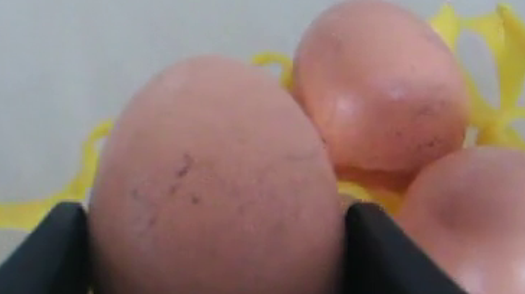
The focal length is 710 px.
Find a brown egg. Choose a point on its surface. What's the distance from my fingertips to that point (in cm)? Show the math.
Where the fingertips would meet: at (218, 254), depth ≈ 12.0 cm
Brown egg: at (215, 218), depth ≈ 9.6 cm
Forward = object depth - fingertip depth = 9.6 - 12.0 = -2.4 cm
Right of the fingertips ≈ 0.0 cm
Down from the fingertips ≈ -1.1 cm
Straight-line distance = sqrt(forward^2 + right^2 + down^2) = sqrt((-2.4)^2 + 0.0^2 + (-1.1)^2) = 2.6 cm
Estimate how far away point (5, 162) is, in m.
0.265
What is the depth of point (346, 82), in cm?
16.8
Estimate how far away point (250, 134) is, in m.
0.103
